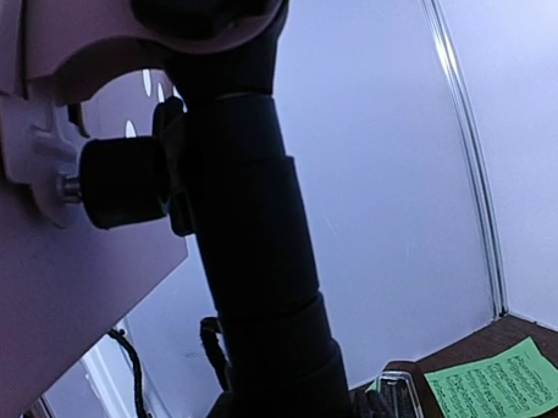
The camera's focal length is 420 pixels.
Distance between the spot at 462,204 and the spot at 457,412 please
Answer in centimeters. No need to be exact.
about 45 cm
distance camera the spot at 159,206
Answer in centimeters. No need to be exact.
about 9 cm
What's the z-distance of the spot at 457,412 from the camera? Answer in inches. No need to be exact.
about 22 in
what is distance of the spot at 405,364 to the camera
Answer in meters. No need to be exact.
about 0.43 m
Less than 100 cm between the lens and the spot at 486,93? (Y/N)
Y
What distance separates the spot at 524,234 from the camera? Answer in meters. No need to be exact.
about 0.74 m
